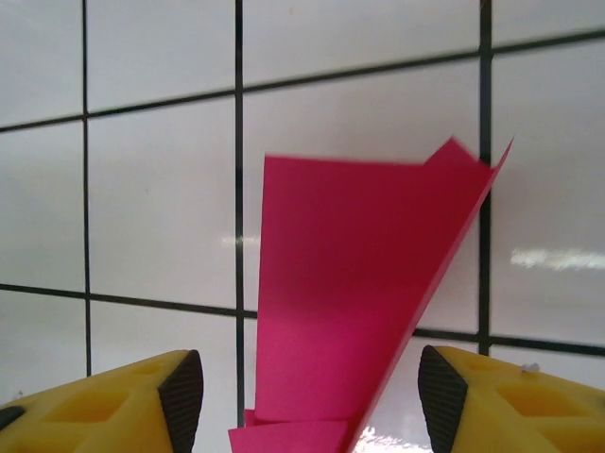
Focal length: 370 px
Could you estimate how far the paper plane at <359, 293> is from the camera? It's roughly 13.1 cm from the lens.
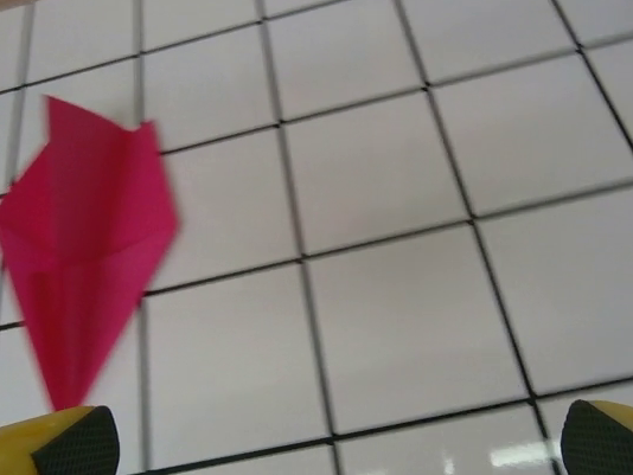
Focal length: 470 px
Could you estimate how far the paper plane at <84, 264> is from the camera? It's roughly 28.4 cm from the lens.
